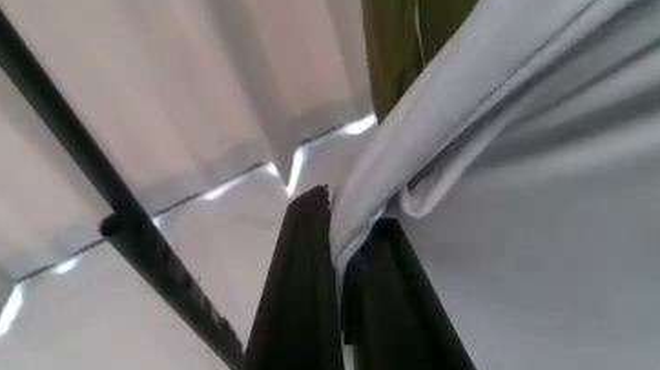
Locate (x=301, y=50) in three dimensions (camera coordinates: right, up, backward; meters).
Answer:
(-0.066, 0.302, -1.347)

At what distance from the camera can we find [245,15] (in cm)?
122.4

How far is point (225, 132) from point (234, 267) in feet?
1.063

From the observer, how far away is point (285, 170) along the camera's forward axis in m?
1.497

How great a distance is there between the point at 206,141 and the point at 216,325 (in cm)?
86.8

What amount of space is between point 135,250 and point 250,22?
2.809 ft

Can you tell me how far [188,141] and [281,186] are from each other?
26.2 centimetres

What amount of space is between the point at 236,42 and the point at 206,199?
46.0 cm

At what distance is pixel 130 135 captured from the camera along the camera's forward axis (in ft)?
4.335

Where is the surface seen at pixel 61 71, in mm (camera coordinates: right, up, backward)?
(-538, 226, -1153)

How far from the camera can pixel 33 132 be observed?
3.673ft

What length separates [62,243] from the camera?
1439 mm

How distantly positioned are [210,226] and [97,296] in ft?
1.075

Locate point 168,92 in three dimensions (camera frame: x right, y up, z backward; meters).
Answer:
(-0.353, 0.202, -1.279)

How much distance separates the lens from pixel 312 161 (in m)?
1.534

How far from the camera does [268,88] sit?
135.2 centimetres

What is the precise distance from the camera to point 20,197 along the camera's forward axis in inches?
50.98

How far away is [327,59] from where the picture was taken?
4.563 ft
